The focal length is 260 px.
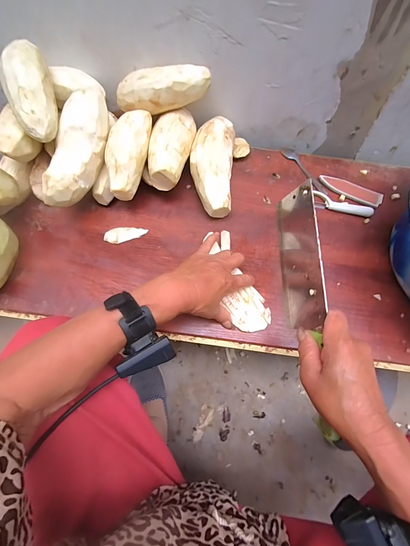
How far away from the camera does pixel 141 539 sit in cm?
23.2

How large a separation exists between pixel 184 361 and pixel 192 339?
10.75 inches

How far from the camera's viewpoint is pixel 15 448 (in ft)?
0.68

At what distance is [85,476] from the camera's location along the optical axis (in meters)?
0.29

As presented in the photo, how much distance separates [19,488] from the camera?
19.5cm

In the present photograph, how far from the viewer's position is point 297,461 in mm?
581

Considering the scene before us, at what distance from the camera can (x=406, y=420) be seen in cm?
60.3

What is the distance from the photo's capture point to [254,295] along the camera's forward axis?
16.39 inches

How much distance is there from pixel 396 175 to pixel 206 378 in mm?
605

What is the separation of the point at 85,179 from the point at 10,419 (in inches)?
13.21

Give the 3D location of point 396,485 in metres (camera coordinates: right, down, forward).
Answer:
(0.152, 0.169, 0.206)

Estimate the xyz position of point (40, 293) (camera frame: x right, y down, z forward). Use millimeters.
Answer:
(-268, 34, 421)

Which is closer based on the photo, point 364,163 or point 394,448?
point 394,448

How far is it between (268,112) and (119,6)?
28.2cm

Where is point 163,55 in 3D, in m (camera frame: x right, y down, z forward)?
(-0.067, -0.349, 0.415)

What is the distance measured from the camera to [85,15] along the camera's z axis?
1.256ft

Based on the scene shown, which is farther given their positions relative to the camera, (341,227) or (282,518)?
(341,227)

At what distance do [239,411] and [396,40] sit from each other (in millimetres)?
737

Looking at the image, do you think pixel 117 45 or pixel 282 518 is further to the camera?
pixel 117 45

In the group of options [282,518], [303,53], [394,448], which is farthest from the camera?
[303,53]

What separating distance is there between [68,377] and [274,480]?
552 mm

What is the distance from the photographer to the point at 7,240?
392 millimetres

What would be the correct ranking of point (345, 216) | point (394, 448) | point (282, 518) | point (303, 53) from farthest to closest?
point (345, 216) > point (303, 53) > point (282, 518) > point (394, 448)
